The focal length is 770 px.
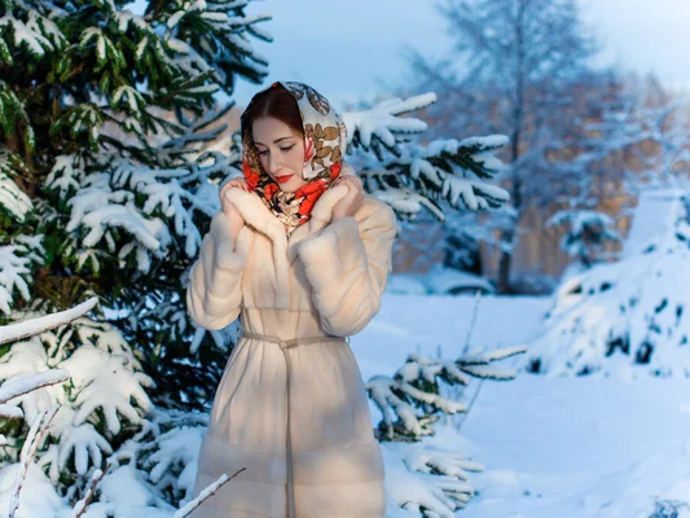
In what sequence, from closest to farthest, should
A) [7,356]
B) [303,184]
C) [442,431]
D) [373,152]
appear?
[303,184]
[7,356]
[373,152]
[442,431]

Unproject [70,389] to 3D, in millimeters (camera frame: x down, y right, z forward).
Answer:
(556, -1172, 3275)

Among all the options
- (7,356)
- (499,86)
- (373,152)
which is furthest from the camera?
(499,86)

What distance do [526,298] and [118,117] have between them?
10627 millimetres

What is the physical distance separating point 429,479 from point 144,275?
1600 mm

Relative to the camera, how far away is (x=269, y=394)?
89.3 inches

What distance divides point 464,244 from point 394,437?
55.3ft

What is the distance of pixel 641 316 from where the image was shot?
7.24 meters

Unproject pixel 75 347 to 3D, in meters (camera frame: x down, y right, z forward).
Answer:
(0.41, -1.24, 3.55)

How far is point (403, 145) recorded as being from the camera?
12.9ft

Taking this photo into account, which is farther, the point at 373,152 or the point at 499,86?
the point at 499,86

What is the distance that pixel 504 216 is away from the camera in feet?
64.0

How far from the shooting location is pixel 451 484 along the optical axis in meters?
3.50

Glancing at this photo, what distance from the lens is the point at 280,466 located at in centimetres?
223

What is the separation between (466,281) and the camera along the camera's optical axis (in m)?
18.1

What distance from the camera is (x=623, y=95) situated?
845 inches

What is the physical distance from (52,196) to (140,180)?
448 millimetres

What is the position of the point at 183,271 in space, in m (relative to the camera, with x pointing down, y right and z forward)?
(0.06, -0.78, 3.69)

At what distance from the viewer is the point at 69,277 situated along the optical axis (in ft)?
11.8

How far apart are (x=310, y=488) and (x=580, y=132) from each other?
2018 cm

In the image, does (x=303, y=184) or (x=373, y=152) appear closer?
(x=303, y=184)

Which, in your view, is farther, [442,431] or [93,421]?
[442,431]

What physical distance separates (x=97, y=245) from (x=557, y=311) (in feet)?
19.3
